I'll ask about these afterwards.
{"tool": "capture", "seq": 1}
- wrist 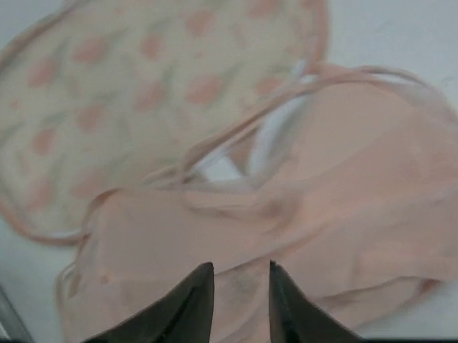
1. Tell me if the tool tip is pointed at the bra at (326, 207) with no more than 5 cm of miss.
no
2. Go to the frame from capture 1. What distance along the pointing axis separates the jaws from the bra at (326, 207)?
11.5 cm
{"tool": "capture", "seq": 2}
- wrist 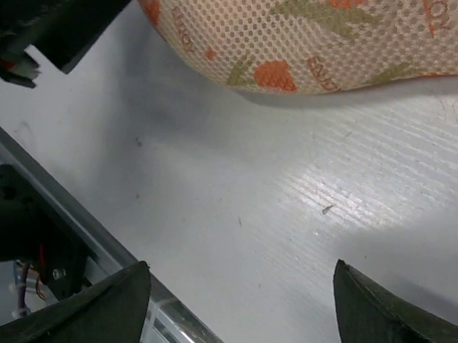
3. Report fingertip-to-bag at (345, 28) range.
10.3 cm
